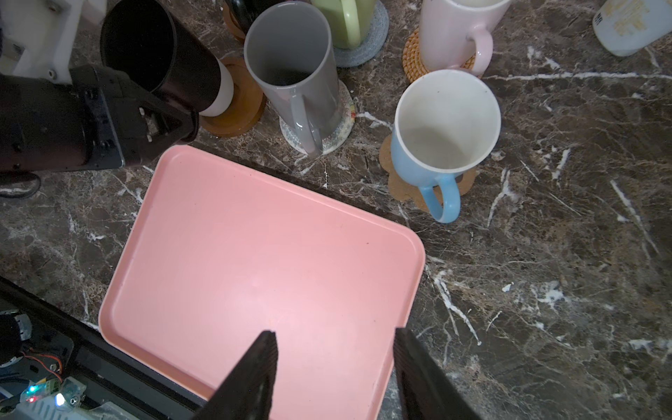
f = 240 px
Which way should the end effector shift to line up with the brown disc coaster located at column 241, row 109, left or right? Looks like left.
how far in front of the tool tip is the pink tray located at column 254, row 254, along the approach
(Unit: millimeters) Approximately 191 mm.
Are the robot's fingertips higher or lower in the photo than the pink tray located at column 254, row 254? The robot's fingertips are lower in the photo.
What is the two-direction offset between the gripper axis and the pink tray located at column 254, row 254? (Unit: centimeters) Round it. Shift 11 cm left and 10 cm down.
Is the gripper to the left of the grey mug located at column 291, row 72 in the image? nope
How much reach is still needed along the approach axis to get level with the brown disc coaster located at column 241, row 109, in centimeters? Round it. About 29 cm, forward only.
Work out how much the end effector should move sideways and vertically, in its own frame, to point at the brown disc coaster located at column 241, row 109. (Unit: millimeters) Shift 136 mm left and 56 mm up.
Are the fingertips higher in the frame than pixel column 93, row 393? Yep.
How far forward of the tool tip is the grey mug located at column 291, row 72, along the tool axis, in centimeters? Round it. 26 cm along the approach axis.
